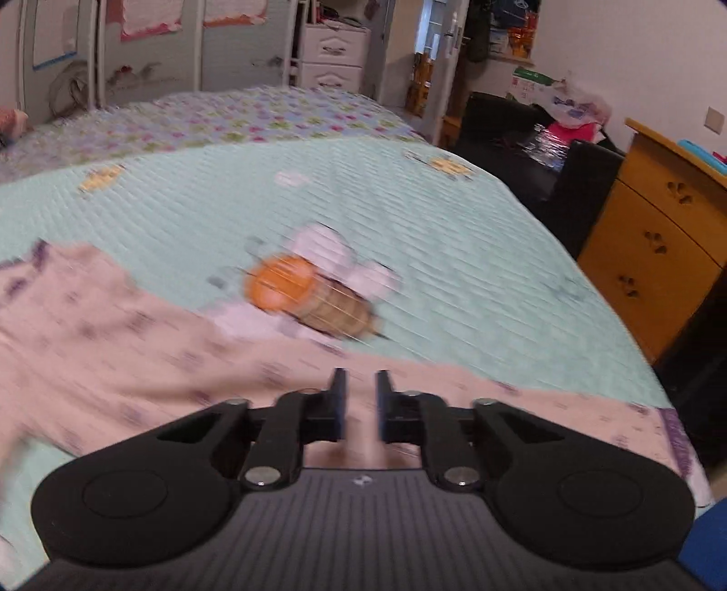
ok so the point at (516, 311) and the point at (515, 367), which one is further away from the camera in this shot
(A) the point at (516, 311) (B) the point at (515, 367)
(A) the point at (516, 311)

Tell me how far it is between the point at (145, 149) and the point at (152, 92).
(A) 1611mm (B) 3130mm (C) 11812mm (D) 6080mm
(A) 1611mm

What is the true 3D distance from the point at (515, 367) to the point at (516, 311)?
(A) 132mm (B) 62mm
(B) 62mm

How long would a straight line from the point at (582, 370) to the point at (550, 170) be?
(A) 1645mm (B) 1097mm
(B) 1097mm

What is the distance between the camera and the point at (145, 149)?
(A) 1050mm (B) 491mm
(B) 491mm

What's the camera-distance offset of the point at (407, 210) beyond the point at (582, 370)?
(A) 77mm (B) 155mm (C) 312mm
(B) 155mm

